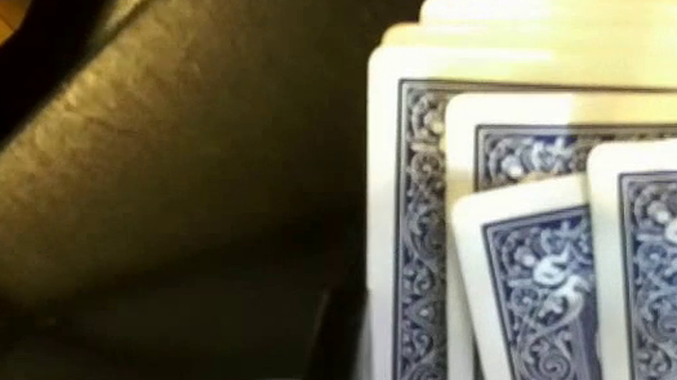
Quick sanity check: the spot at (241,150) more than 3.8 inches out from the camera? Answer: yes
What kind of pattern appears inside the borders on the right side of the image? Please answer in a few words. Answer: Ornate scrollwork
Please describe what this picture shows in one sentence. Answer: The picture shows several face-down playing cards with dark blue and white backs overlapping on the right, beside a dimly lit, brownish area on the left.
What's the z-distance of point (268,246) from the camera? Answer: Roughly 6.6 inches from the viewpoint.
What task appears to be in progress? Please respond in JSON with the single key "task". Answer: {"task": "handling playing cards"}
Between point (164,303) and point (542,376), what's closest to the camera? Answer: Point (542,376) is closer to the camera.
